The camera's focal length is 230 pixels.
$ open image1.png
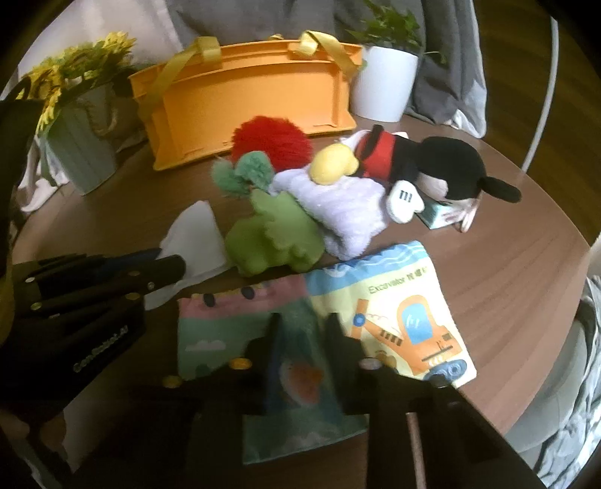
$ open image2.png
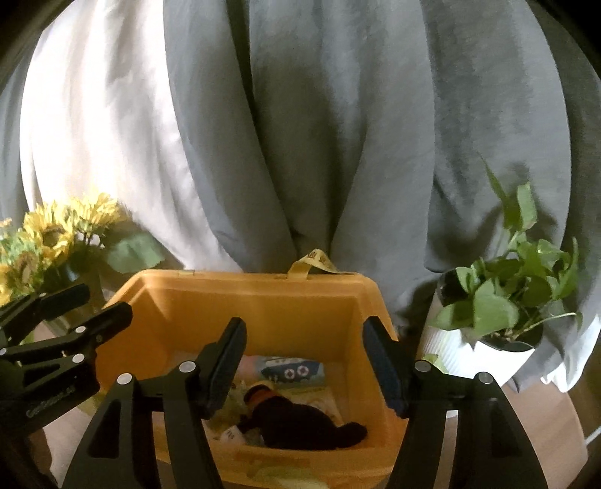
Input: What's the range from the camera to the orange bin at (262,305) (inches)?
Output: 9.6 inches.
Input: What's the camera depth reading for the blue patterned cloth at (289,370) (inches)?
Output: 9.4 inches.
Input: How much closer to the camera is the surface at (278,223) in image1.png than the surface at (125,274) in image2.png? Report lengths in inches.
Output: 4.1 inches.
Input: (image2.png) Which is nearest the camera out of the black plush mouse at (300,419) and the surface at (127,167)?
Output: The black plush mouse at (300,419).
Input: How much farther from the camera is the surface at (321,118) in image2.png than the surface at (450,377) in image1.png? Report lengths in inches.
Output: 4.8 inches.
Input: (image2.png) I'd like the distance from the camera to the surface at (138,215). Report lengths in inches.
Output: 10.4 inches.
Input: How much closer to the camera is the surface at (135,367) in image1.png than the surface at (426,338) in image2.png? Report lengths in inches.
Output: 3.9 inches.
